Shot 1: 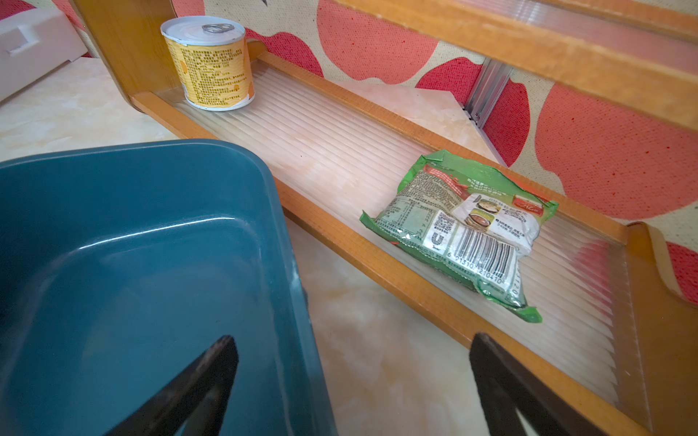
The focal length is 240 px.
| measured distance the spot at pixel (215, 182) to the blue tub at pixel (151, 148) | 4.2 centimeters |
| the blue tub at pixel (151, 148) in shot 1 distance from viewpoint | 15.8 centimeters |
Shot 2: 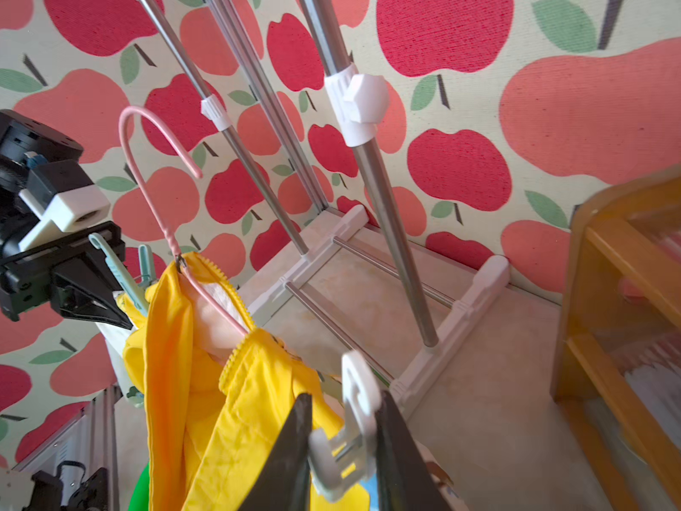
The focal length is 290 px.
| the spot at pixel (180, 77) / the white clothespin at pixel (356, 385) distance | 73.5 centimeters |
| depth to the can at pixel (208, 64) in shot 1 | 23.8 centimeters |
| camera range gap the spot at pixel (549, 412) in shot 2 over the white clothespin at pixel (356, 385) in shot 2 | 28.2 centimeters |
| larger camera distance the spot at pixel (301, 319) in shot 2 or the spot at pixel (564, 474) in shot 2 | the spot at pixel (301, 319) in shot 2 |
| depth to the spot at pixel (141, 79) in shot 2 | 56.8 centimeters |
